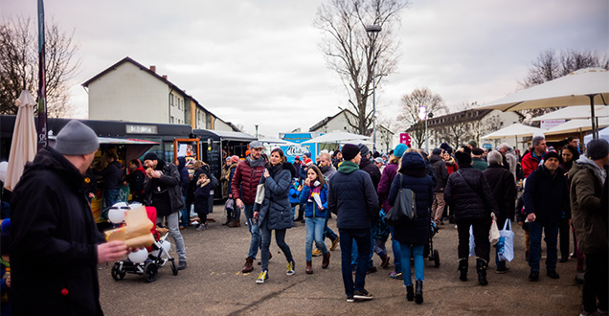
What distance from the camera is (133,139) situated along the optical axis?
15828 mm

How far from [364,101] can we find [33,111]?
28.7m

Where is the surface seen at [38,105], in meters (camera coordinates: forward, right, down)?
(5.98, -3.35, -0.66)

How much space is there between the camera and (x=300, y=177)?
49.2 feet

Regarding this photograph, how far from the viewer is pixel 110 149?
13203mm

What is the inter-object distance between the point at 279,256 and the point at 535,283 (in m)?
4.53

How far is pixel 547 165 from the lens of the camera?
6934mm

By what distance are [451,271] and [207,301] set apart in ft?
12.7

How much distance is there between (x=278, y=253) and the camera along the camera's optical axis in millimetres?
9453

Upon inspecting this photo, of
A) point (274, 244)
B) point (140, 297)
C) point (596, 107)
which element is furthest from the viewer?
point (596, 107)

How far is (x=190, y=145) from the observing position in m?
17.8

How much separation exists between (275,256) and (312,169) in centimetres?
225

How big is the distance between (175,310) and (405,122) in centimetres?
7084

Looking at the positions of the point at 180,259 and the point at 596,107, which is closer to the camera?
the point at 180,259

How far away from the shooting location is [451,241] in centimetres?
1016

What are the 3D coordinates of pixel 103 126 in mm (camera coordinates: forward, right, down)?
(15156, -6410, -994)

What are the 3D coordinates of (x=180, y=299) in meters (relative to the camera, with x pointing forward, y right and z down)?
(6.55, -1.71, 1.95)

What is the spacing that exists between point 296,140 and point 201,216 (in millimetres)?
16129

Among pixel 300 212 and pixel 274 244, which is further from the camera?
pixel 300 212

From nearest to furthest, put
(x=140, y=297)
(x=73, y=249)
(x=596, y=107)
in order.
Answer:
(x=73, y=249) < (x=140, y=297) < (x=596, y=107)

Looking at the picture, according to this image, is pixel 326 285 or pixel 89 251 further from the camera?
pixel 326 285

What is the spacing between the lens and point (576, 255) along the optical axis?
7789mm

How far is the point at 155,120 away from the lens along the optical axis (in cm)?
5206
